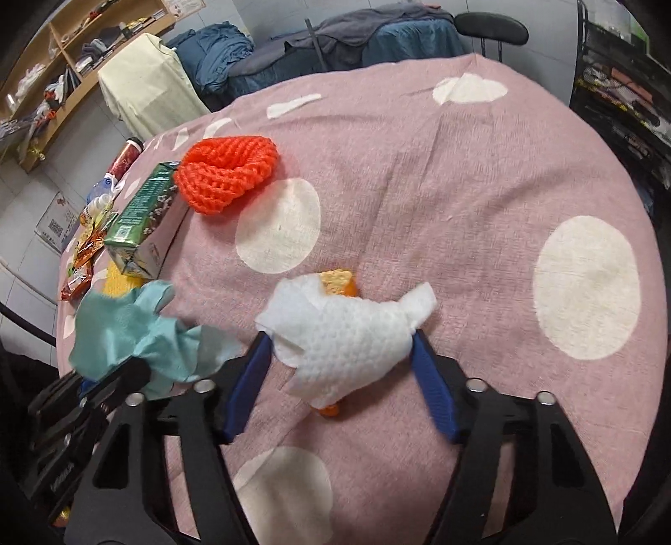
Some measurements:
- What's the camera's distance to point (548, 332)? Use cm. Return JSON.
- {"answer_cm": 7.9}
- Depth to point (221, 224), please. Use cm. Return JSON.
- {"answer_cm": 18.7}
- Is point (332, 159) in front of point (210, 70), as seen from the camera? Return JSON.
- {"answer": true}
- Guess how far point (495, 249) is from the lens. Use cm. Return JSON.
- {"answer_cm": 10.6}
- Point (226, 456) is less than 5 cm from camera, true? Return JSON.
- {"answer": false}
